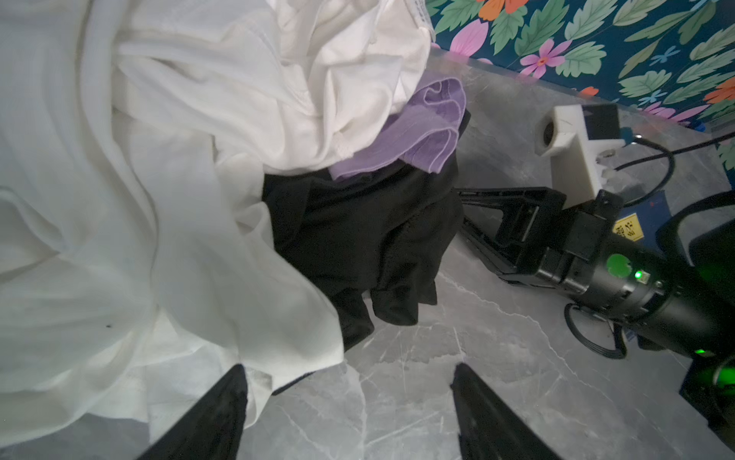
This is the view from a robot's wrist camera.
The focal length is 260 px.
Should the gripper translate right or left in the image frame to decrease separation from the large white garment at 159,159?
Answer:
left
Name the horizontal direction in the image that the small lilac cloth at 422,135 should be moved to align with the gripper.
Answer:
left
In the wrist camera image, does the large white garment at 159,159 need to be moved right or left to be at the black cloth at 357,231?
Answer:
right
